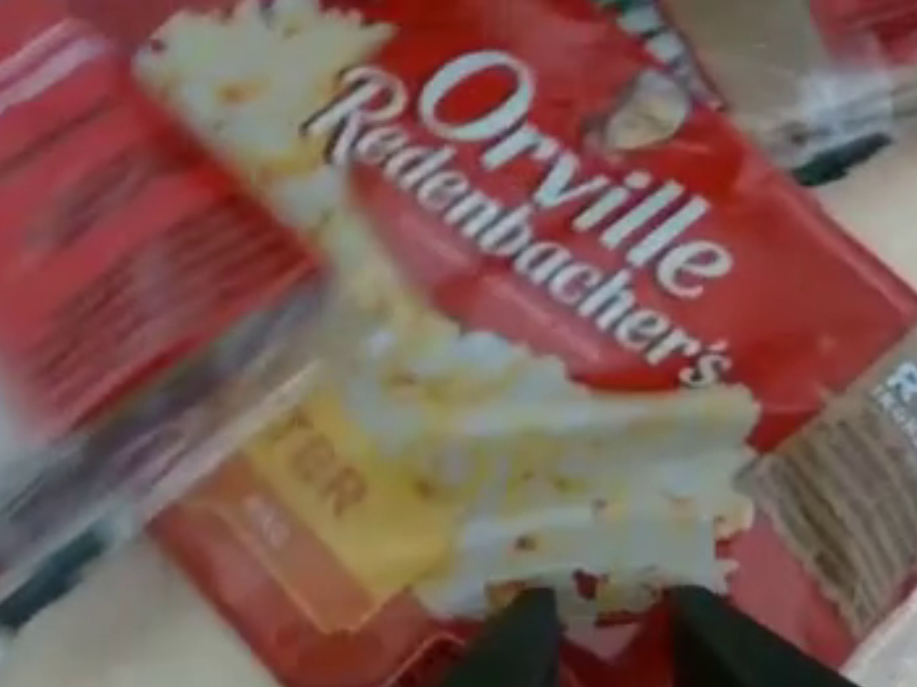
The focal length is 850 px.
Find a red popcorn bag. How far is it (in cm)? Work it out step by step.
Pixel: (638, 400)
Opposite edges: (248, 639), (727, 121)
Size in the image = √((727 - 248)² + (639 - 121)²) = 706 px
Physical size ≈ 10.6 cm
Depth = focal length · physical size / size in the image = 850 · 10.6 / 706 = 12.8 cm
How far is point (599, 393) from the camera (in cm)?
12.2
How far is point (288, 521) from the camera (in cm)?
11.8
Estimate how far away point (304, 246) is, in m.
0.13
